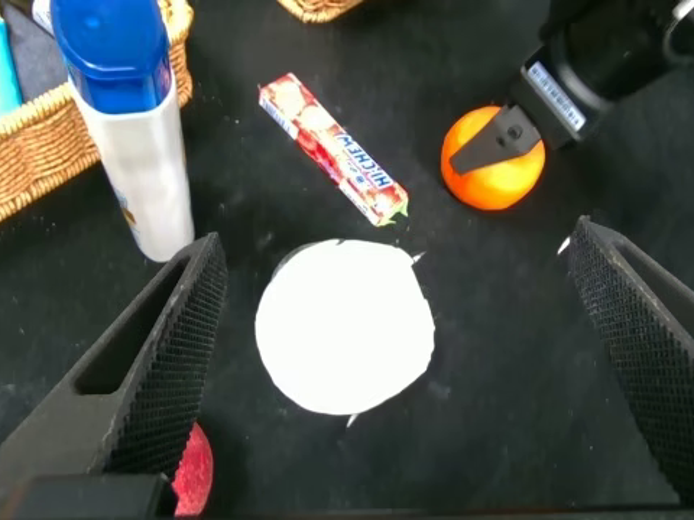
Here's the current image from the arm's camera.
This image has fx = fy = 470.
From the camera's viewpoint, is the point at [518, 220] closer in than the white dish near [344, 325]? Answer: Nope
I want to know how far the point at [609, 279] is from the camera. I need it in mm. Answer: Around 101 mm
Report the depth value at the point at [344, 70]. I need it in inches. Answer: Around 14.7 in
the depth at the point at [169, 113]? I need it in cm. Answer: Around 17.0 cm
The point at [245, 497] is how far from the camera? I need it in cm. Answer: Around 25.3 cm
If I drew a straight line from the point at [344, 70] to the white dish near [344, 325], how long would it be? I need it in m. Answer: Around 0.216 m
